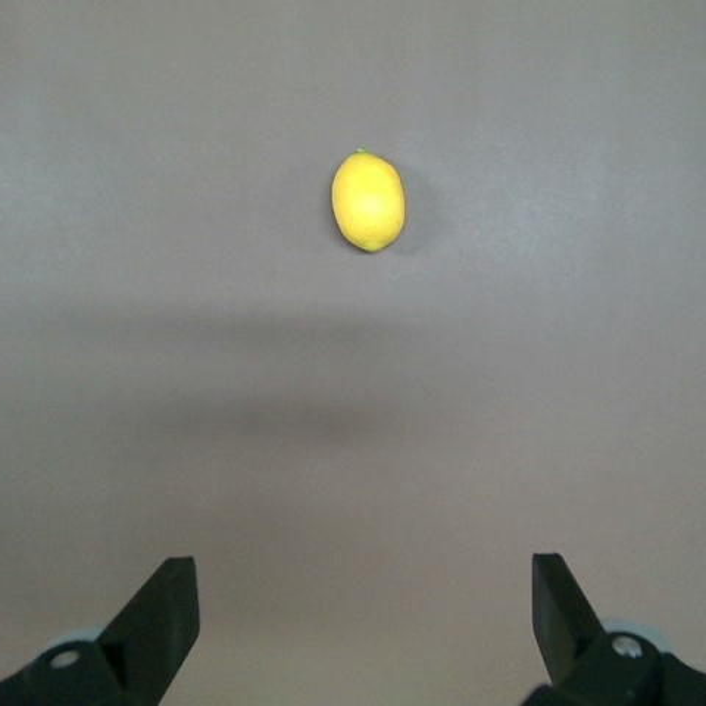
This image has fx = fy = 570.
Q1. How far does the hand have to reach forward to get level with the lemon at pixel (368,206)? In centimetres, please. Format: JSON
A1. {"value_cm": 34.6}

